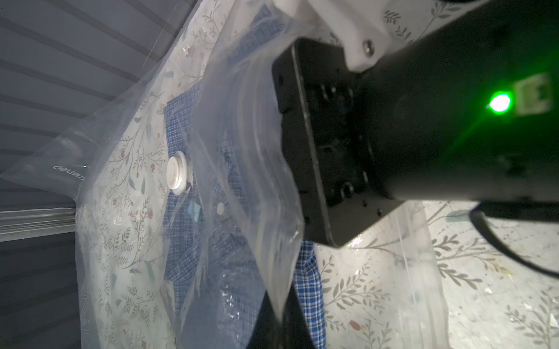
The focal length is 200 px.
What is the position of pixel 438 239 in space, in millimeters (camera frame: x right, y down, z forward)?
(121, 47, 149)

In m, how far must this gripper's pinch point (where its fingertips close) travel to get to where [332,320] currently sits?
0.128

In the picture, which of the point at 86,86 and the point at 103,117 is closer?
the point at 86,86

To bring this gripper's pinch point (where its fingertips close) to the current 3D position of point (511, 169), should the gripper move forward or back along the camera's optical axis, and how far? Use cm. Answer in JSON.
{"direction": "back", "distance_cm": 5.2}

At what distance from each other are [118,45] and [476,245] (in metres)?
0.509

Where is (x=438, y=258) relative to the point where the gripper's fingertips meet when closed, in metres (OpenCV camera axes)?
(0.121, 0.010, 0.053)

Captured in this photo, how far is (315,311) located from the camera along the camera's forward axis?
0.575ft

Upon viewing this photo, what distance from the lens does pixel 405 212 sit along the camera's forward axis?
16.0 cm

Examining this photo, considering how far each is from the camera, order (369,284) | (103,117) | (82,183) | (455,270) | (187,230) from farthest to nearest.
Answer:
(82,183), (103,117), (187,230), (369,284), (455,270)

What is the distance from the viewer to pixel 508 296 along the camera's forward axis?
130 millimetres

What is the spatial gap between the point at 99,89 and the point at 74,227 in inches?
15.72

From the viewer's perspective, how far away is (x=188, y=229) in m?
0.272

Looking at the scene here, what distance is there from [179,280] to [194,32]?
34.8cm

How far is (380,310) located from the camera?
0.165 m

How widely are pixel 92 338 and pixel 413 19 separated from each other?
0.719 m

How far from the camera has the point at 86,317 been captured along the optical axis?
427mm

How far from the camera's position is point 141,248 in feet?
1.122

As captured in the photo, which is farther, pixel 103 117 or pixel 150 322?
pixel 103 117

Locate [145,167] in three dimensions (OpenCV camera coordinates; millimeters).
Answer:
(-239, -11, 348)

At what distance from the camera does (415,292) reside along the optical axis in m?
0.154

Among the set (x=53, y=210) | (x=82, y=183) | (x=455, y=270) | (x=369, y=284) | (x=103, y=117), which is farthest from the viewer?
(x=53, y=210)

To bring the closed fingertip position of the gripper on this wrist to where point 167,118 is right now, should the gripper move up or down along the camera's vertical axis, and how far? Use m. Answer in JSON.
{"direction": "up", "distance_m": 0.134}

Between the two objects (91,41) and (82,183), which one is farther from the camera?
(82,183)

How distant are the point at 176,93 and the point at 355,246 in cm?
32.6

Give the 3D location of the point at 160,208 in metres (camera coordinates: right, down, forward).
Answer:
(-0.194, 0.053, 0.320)

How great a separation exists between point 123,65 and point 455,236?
50.6 centimetres

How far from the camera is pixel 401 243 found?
16.0cm
